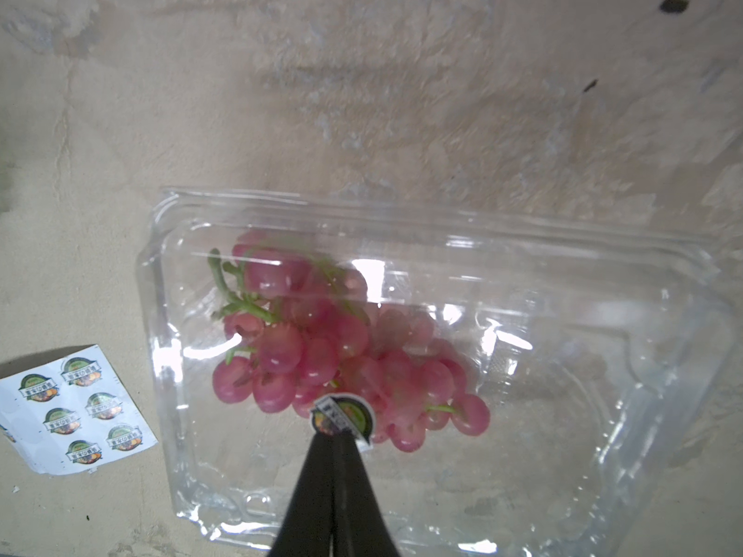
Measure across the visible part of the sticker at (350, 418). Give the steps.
Actual size ≈ 2.1 cm
Edges: (313, 403), (374, 429)
Size in the image = √((374 - 313)² + (429 - 403)²) = 66 px
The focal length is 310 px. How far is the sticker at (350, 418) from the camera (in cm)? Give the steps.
Distance = focal length × actual size / size in the image = 310 × 2.1 / 66 = 9.9 cm
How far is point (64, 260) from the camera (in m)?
0.175
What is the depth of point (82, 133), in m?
0.150
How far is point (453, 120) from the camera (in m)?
0.134
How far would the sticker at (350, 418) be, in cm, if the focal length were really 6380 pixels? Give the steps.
Distance = focal length × actual size / size in the image = 6380 × 2.1 / 66 = 203.0 cm
